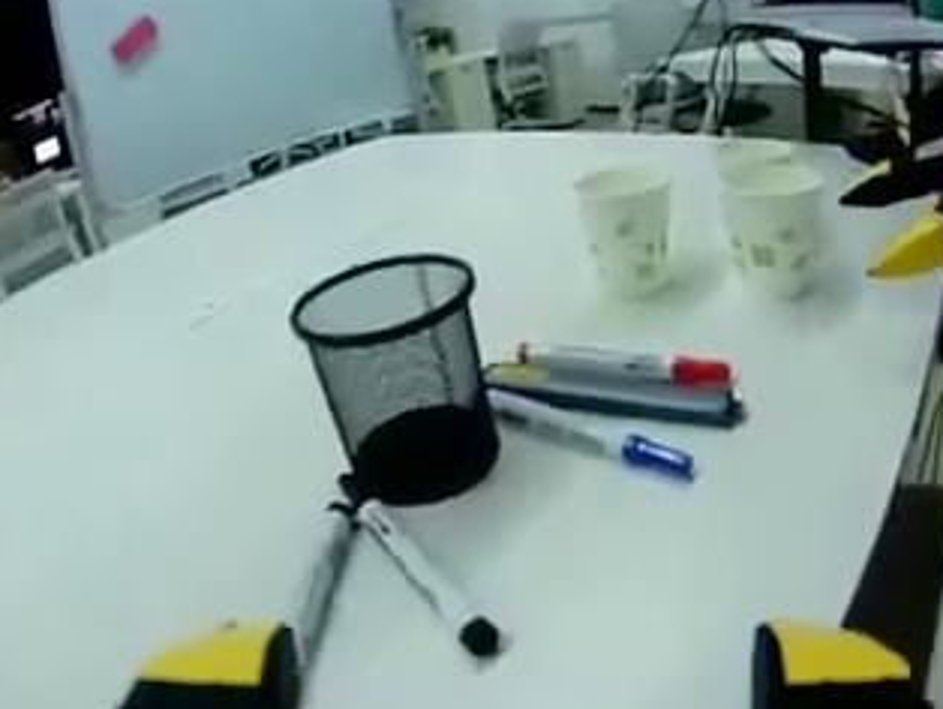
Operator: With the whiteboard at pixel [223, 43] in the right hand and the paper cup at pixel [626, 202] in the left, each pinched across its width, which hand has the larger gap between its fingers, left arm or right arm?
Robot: right arm
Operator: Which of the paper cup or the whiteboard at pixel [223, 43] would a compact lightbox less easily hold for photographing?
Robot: the whiteboard
